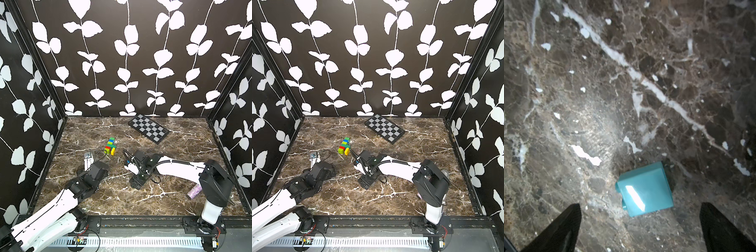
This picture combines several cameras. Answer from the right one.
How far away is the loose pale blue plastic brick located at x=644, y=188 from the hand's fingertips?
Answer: 1.9 centimeters
